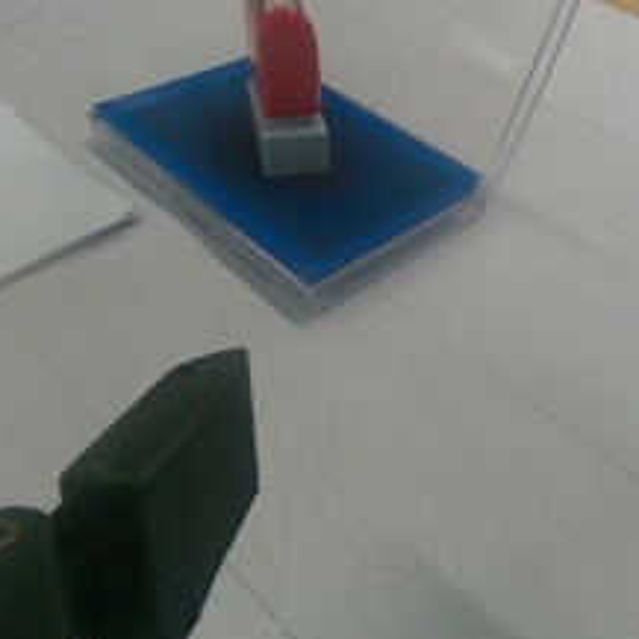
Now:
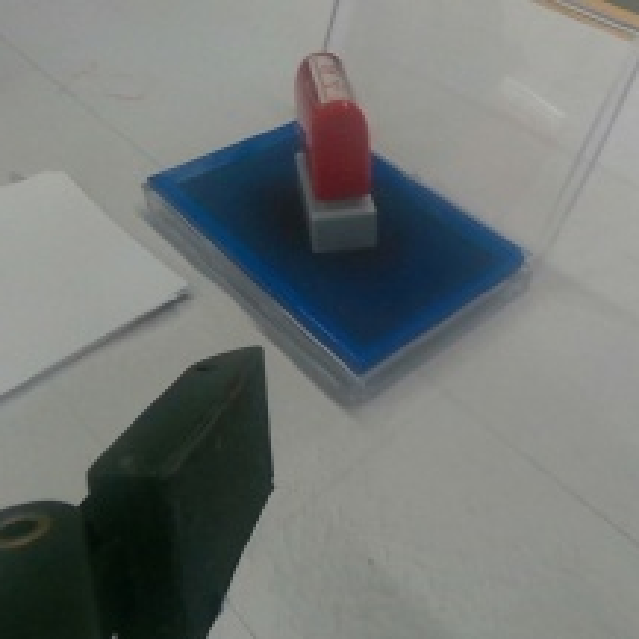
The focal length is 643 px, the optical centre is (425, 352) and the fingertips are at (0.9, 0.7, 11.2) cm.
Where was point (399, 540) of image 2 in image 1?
[350, 444]
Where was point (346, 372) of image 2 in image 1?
[297, 289]
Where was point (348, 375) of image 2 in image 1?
[300, 291]
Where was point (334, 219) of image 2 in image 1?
[285, 138]
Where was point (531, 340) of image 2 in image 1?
[486, 261]
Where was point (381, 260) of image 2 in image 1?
[333, 181]
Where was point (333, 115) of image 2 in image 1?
[280, 24]
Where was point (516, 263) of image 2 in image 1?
[470, 186]
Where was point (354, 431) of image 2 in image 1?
[306, 344]
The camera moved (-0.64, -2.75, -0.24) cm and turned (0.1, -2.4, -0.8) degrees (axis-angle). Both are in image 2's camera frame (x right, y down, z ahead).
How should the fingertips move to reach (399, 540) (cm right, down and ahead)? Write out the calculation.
In image 1: (350, 444)
Lens distortion: small
With the camera's turn undone = (350, 444) rotated by (-0.1, 2.4, 0.8) degrees = (376, 444)
Parallax in y = 444 - 540 = -96 px
Pixels from centre = 444 - 352 = 92 px
Depth = (focal length * move down - pixels from centre * move ahead) / parallax = (643 * (-2.75) - 92 * (-0.24)) / (-96) = (-1768.25 - (-22.08)) / (-96) = -1746.17 / (-96) = 18.2 cm
Right of the camera = (x - centre x) * depth / focal length = (399 - 425) * 18.2 / 643 = -0.7 cm
Down from the camera = (y - centre y) * depth / focal length = (540 - 352) * 18.2 / 643 = 5.3 cm
From the fingertips = (right, down, depth) - fingertips = (-0.7, 5.3, 18.2) - (0.9, 0.7, 11.2) = (-1.6, 4.6, 7.0) cm
Between the fingers? no
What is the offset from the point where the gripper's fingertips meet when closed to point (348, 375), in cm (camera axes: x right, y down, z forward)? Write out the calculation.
In image 1: (300, 291)
Lens distortion: small
With the camera's turn undone = (300, 291) rotated by (-0.1, 2.4, 0.8) degrees = (329, 291)
Parallax in y = 291 - 375 = -84 px
Pixels from centre = 291 - 352 = -61 px
Depth = (focal length * move down - pixels from centre * move ahead) / parallax = (643 * (-2.75) - (-61) * (-0.24)) / (-84) = (-1768.25 - 14.64) / (-84) = -1782.89 / (-84) = 21.2 cm
Right of the camera = (x - centre x) * depth / focal length = (348 - 425) * 21.2 / 643 = -2.5 cm
Down from the camera = (y - centre y) * depth / focal length = (375 - 352) * 21.2 / 643 = 0.8 cm
From the fingertips = (right, down, depth) - fingertips = (-2.5, 0.8, 21.2) - (0.9, 0.7, 11.2) = (-3.4, 0.1, 10.0) cm
Between the fingers? no
